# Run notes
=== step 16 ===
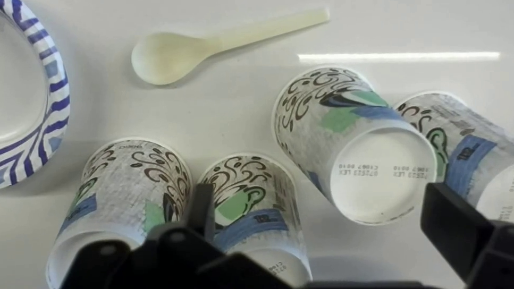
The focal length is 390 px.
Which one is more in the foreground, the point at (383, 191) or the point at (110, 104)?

point at (383, 191)

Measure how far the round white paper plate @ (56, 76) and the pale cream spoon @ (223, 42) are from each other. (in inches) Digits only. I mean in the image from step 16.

4.5

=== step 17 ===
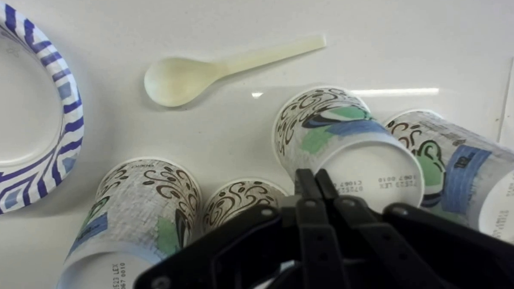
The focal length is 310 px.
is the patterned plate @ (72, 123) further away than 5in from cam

Yes.

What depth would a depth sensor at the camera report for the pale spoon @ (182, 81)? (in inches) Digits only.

9.7

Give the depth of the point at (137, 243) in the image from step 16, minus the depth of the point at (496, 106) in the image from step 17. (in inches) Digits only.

-3.4

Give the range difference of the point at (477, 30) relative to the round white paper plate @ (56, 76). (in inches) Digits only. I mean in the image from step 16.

2.2

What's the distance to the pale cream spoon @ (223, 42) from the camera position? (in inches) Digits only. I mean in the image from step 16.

11.2

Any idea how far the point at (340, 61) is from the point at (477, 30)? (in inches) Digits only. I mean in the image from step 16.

4.3

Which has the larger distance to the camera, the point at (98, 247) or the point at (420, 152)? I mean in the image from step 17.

point at (420, 152)

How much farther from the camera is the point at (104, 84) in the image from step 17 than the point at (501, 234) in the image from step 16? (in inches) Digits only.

5.1

